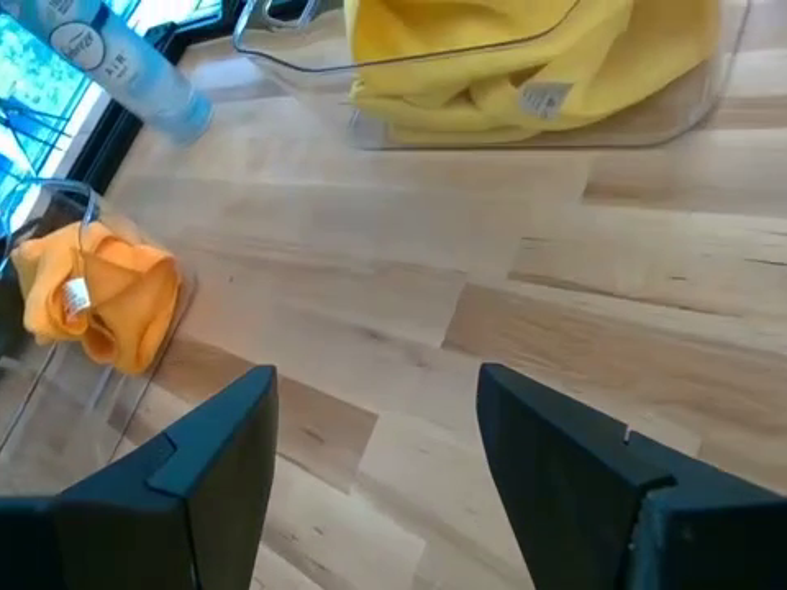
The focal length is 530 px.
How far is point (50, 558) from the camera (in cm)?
3.5
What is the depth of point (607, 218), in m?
0.26
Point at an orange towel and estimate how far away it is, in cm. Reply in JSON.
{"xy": [104, 295], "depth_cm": 36.3}
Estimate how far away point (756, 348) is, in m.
0.20
